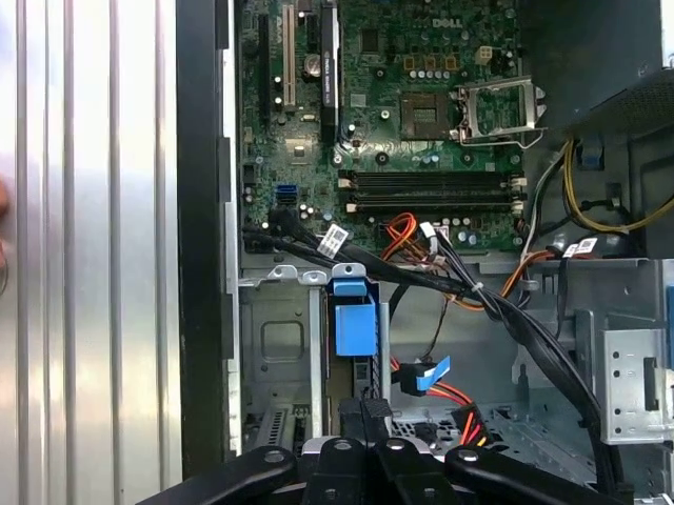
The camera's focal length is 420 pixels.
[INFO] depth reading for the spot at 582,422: 25.0 centimeters
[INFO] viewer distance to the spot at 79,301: 36.4 centimeters
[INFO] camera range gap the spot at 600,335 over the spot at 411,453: 11.5 centimeters
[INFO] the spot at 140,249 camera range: 36.7 centimeters
